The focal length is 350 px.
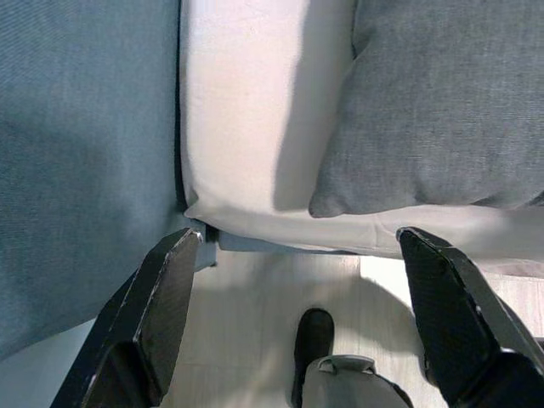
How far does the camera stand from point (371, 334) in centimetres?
67.3

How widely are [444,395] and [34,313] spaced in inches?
6.42

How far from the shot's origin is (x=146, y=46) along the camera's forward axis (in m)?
0.267

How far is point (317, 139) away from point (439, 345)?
242 mm

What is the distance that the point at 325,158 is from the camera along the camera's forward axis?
26.5 centimetres

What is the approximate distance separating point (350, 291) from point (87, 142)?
605 millimetres

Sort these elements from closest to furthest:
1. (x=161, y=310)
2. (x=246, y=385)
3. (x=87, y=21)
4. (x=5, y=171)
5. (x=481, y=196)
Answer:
1. (x=161, y=310)
2. (x=5, y=171)
3. (x=87, y=21)
4. (x=481, y=196)
5. (x=246, y=385)

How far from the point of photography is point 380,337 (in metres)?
0.672

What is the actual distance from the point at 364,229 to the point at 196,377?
0.547 metres

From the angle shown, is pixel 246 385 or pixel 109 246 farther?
pixel 246 385

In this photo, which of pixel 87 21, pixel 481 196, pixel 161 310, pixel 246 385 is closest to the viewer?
pixel 161 310

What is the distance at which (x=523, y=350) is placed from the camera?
63 millimetres

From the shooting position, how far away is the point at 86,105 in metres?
0.185

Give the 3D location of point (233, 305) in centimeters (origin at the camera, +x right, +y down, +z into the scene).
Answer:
(-8.2, 21.6, 69.2)

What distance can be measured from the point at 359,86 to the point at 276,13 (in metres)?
0.153

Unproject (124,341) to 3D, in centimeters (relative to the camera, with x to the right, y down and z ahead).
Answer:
(-2.8, 2.7, 6.5)

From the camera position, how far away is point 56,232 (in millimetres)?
164

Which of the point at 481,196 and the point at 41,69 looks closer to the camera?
the point at 41,69

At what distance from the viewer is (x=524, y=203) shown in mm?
229

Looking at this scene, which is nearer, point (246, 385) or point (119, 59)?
point (119, 59)

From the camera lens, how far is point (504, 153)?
0.204m

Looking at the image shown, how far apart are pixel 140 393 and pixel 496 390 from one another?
0.074 metres

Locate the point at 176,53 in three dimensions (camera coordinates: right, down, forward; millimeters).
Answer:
(-97, -146, 343)
